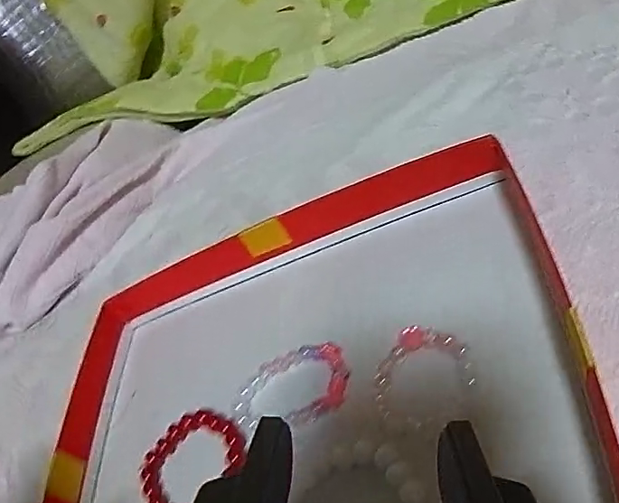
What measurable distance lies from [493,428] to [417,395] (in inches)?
1.43

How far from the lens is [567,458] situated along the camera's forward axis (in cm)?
16.5

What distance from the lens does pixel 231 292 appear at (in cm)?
32.1

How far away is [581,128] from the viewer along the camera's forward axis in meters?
0.28

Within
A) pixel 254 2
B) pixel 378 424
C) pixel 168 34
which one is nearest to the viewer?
pixel 378 424

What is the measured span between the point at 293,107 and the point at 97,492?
13.90 inches

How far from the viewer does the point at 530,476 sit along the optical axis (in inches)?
6.59

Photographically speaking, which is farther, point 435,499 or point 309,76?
point 309,76

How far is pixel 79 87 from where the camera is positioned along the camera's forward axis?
91.6 cm

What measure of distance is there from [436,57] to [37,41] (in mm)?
786

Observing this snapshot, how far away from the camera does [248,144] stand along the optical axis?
48.0 centimetres

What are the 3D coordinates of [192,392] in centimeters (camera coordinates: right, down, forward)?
(-6.2, 7.3, 28.2)

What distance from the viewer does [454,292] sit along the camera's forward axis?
0.785ft

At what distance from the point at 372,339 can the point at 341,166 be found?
0.16 m

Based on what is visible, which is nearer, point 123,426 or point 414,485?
point 414,485

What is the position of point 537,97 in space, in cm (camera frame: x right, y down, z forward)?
(14.1, -9.9, 32.0)

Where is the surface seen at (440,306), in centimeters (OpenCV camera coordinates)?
(5.7, 2.4, 23.8)

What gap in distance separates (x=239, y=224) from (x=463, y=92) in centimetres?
18.1

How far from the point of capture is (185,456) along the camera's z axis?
25.4 cm

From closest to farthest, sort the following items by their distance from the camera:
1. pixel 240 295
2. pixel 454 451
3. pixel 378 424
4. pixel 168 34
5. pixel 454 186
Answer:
pixel 454 451 < pixel 378 424 < pixel 454 186 < pixel 240 295 < pixel 168 34

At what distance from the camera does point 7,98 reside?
3.086ft

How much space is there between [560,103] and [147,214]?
367 mm

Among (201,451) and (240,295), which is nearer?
(201,451)
